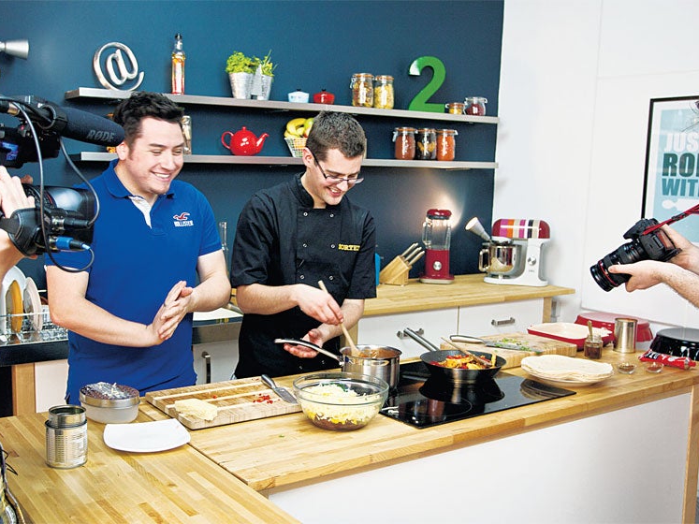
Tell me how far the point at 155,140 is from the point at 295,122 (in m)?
1.74

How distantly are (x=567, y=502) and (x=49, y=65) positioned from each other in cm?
279

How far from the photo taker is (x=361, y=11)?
432cm

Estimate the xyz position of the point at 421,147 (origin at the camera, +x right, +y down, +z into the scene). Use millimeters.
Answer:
(415, -660, 4407)

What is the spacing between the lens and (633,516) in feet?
8.24

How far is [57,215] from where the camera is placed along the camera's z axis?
3.79 ft

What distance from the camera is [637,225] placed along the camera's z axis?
7.83 feet

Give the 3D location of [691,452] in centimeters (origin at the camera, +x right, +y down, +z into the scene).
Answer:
(118, 66, 265)

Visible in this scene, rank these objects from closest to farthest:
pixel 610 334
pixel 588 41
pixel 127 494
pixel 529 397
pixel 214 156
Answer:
pixel 127 494 → pixel 529 397 → pixel 610 334 → pixel 214 156 → pixel 588 41

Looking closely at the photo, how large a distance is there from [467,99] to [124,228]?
9.27 ft

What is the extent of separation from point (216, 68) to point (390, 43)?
3.70ft

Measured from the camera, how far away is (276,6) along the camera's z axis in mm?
3994

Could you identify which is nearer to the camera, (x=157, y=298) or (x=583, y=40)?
(x=157, y=298)

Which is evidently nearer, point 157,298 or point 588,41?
point 157,298

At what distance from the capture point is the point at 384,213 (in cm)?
452

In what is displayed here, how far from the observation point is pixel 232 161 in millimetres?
3672

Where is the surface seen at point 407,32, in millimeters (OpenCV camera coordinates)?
(341, -1350, 4496)

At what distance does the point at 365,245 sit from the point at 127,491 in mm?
1501

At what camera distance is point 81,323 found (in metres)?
2.10

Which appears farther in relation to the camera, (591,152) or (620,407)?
(591,152)

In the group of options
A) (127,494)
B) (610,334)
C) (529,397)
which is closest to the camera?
(127,494)

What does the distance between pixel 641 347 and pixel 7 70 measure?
11.5 ft

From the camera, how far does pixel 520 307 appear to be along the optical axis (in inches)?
168
